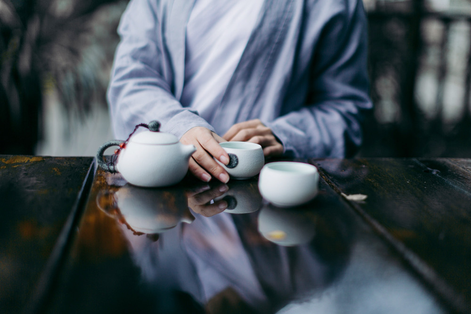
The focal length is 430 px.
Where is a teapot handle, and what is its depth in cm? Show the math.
Location: (102, 151)
Opposite edges: (103, 169), (112, 139)
Size in the image = sqrt((112 - 103)**2 + (169 - 139)**2) = 31 px
Actual size ~ 5.1 cm
Distance from the camera = focal length * actual size / size in the image = 430 * 5.1 / 31 = 70.7 cm
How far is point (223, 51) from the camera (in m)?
1.020
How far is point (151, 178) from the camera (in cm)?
63.1
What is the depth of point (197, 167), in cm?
68.9
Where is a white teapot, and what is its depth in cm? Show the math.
Location: (148, 157)
Opposite edges: (96, 157), (189, 158)
Size in the image = sqrt((189 - 96)**2 + (158 - 157)**2) = 93 px
Actual size ~ 13.5 cm
Distance from the camera = focal length * actual size / size in the image = 430 * 13.5 / 93 = 62.4 cm
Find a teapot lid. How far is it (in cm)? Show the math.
Location: (154, 138)
Opposite edges: (131, 138), (177, 139)
Size in the image = sqrt((177 - 131)**2 + (139 - 138)**2) = 46 px
Actual size ~ 6.8 cm
Distance from the camera = focal length * actual size / size in the image = 430 * 6.8 / 46 = 63.6 cm
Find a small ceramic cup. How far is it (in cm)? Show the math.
Location: (288, 183)
Opposite edges: (258, 183), (318, 182)
Size in the image = sqrt((318 - 258)**2 + (183 - 182)**2) = 60 px
Actual size ~ 7.9 cm
Distance from the camera = focal length * actual size / size in the image = 430 * 7.9 / 60 = 56.6 cm
